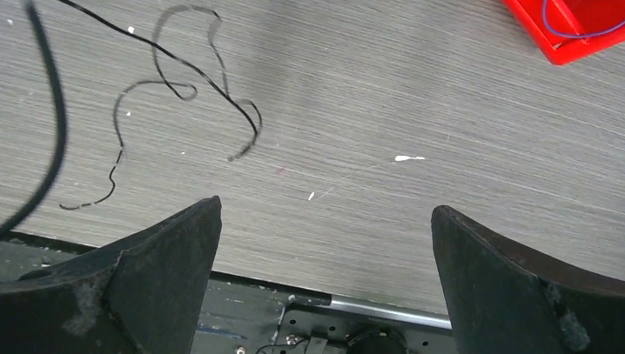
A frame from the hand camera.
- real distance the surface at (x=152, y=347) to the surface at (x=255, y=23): 0.235m
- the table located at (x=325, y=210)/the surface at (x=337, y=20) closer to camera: the surface at (x=337, y=20)
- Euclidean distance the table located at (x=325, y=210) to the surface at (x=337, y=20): 0.158m
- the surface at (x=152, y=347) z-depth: 0.098m
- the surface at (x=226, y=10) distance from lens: 0.270m
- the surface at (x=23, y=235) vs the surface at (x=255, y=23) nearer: the surface at (x=255, y=23)
